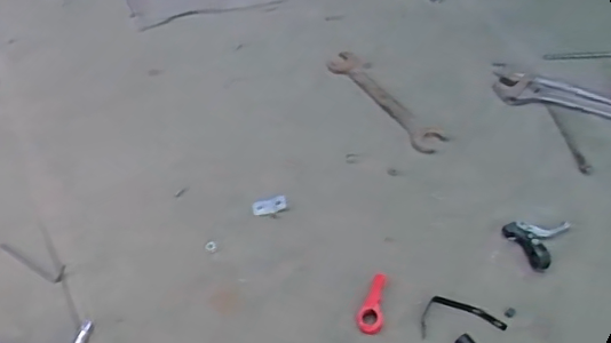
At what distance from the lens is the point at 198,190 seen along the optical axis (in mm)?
947

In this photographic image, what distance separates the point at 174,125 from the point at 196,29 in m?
0.257

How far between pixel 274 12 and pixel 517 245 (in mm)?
612

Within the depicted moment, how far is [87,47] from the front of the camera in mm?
1177

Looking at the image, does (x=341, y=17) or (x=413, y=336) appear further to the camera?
(x=341, y=17)

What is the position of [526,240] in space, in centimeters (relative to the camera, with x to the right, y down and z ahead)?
(30.2, 9.4, 87.6)

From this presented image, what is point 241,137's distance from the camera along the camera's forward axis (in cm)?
98.2

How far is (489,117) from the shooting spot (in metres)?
1.002

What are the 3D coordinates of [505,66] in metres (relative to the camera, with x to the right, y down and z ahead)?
(0.334, -0.175, 1.073)

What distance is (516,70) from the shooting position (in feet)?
3.462

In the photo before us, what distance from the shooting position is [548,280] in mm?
855

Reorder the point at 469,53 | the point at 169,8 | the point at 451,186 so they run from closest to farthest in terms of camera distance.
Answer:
1. the point at 451,186
2. the point at 469,53
3. the point at 169,8

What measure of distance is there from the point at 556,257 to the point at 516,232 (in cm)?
6.1

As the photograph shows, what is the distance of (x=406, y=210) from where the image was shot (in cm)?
91.7

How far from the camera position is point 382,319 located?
2.686 feet

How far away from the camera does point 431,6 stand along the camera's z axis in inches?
44.58

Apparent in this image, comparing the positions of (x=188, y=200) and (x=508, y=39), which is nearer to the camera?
(x=188, y=200)

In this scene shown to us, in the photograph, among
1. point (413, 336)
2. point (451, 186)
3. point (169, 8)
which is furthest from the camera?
point (169, 8)

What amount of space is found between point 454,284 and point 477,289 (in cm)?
3.1

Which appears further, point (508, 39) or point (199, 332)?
point (508, 39)

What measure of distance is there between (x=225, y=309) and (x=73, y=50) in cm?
60.6

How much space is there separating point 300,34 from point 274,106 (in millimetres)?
190

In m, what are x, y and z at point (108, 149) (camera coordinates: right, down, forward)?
(-0.305, -0.034, 0.992)
